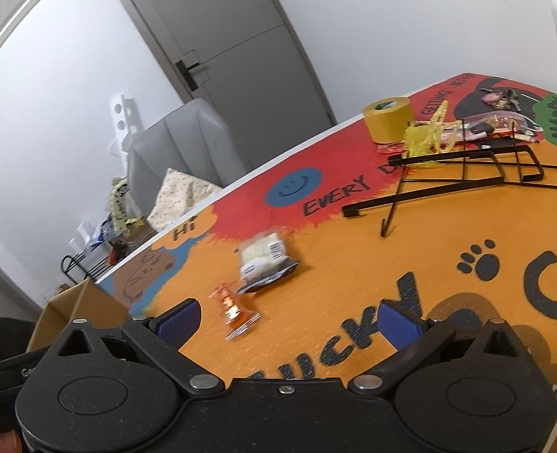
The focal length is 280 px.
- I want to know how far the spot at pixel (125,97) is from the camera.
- 1.52 meters.
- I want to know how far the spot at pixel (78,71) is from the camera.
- 1.31 meters.
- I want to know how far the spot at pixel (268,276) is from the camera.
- 0.28 meters.
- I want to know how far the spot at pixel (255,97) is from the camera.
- 1.76 meters.
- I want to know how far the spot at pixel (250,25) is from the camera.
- 1.48 meters.
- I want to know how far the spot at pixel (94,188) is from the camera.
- 1.75 meters.
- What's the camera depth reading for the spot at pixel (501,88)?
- 0.37 meters.
